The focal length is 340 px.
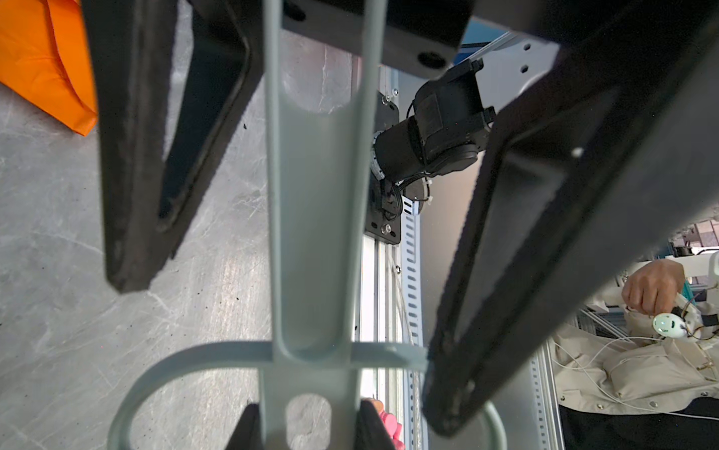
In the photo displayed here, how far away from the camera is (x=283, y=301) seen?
7.4cm

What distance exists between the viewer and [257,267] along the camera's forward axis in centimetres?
28.5

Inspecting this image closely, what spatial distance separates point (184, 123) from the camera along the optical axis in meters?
0.082

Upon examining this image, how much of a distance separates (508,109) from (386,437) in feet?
0.272

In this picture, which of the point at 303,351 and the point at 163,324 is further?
the point at 163,324

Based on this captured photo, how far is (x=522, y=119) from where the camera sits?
84mm

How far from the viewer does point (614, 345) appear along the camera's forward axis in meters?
0.926

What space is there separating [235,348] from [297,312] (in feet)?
0.064

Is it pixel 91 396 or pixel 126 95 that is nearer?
pixel 126 95

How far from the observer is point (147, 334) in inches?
8.25

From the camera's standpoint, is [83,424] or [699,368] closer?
[83,424]

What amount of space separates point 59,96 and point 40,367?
0.156 meters

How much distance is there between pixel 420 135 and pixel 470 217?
29.8 cm

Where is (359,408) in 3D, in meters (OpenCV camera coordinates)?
(-0.001, 0.045, 0.089)

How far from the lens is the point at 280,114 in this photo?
0.202 feet

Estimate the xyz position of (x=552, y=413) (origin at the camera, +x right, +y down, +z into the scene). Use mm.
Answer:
(353, 329, 689)

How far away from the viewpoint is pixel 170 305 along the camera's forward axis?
22.5 cm

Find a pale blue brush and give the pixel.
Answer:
(318, 194)
